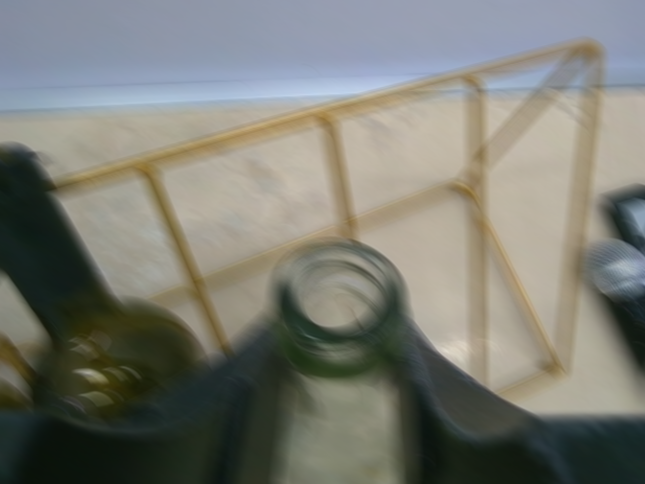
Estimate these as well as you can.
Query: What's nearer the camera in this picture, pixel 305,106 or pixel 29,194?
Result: Pixel 29,194, it seems.
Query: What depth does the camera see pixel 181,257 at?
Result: It's roughly 8.9 in from the lens.
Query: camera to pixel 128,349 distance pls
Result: Depth: 7.9 in.
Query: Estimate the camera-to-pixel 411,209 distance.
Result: 17.1 in from the camera.
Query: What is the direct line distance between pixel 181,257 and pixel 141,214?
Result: Estimated: 8.1 in.
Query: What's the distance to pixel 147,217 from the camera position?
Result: Depth: 16.1 in.
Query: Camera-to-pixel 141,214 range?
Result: I'd estimate 16.1 in.
